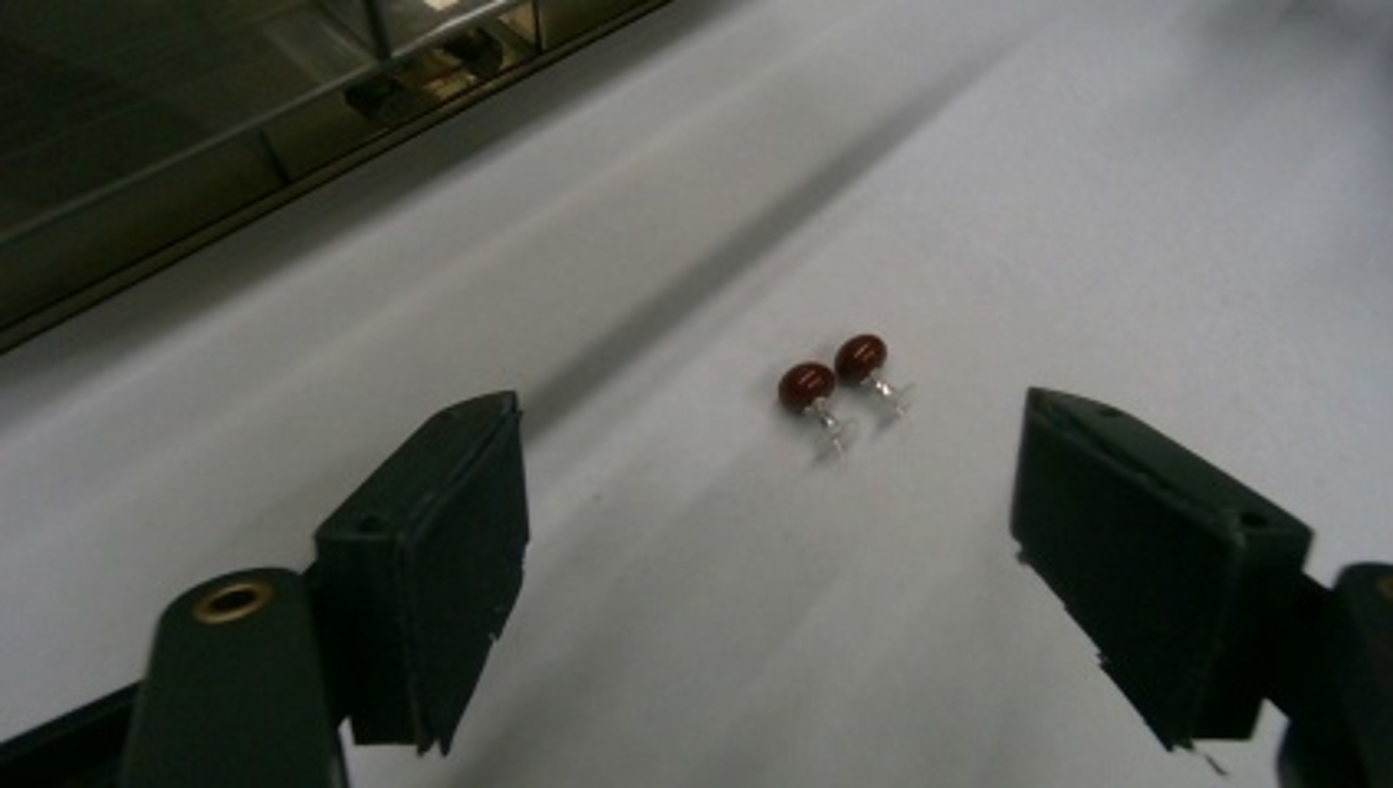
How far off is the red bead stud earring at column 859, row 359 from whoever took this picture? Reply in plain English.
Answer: The camera is 5.7 inches from the red bead stud earring at column 859, row 359.
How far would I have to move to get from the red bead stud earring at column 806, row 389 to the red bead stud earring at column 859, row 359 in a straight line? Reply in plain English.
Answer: My estimate is 0.5 inches.
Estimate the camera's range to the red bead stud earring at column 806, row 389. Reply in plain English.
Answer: Roughly 5.7 inches from the viewpoint.
